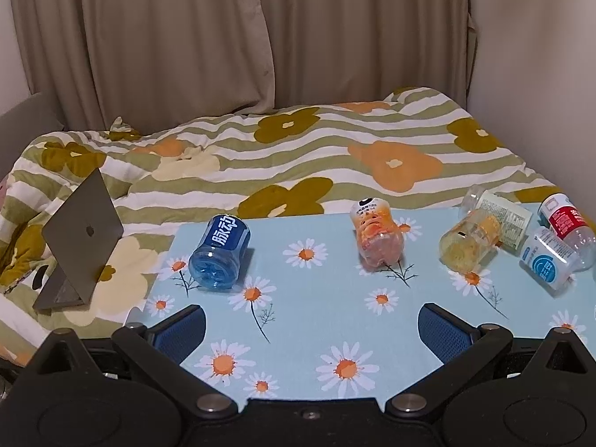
Is this statement false or true: the open laptop located at (81, 240) is not to the right of the green-and-white cup located at (503, 215)?
Answer:
true
If the robot visits the blue cup located at (220, 252) first and then the open laptop located at (81, 240), which way does it travel between them, left or right?
Answer:
left
Suppose the lens is sharp at the distance of the open laptop located at (81, 240). Is the red-label cup located at (569, 226) blurry from being in front of the focus or behind the focus?
Answer:
in front of the focus
Ignoring the half of the frame that the red-label cup located at (569, 226) is missing from, which half remains to look at, right or left?
Answer:
right
To push the blue cup located at (220, 252) away from the orange cup located at (376, 241), should I put my hand on the right or left side of the blue cup located at (220, 252), as seen from the camera?
Answer:
right
Which would survive longer if the image were gradually cropped from the left: the green-and-white cup located at (503, 215) or the orange cup located at (376, 241)?
Answer:
the green-and-white cup
